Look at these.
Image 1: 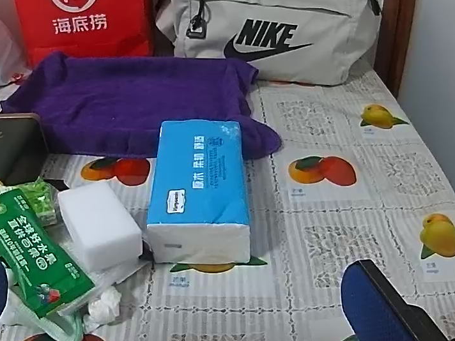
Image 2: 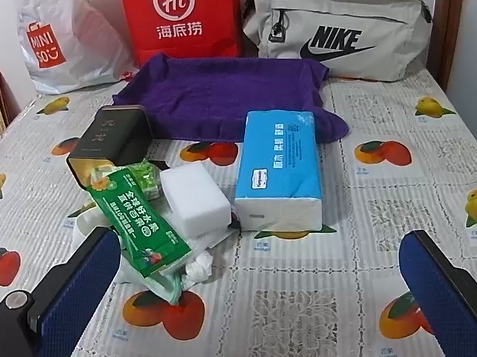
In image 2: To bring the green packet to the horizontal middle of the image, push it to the right.
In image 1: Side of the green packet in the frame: left.
